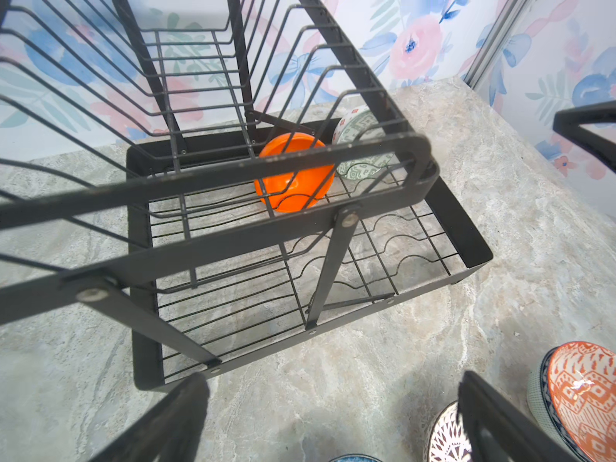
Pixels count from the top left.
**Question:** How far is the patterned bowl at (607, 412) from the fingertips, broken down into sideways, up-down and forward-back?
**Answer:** 317 mm to the right, 213 mm down, 114 mm forward

